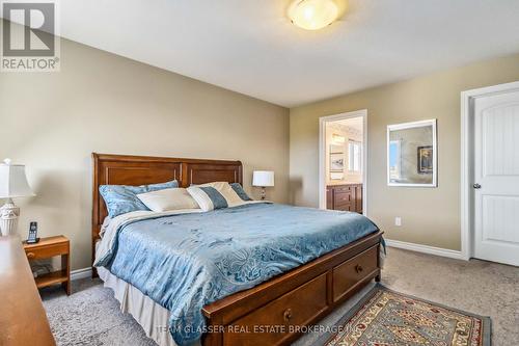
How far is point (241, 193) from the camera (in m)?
3.730
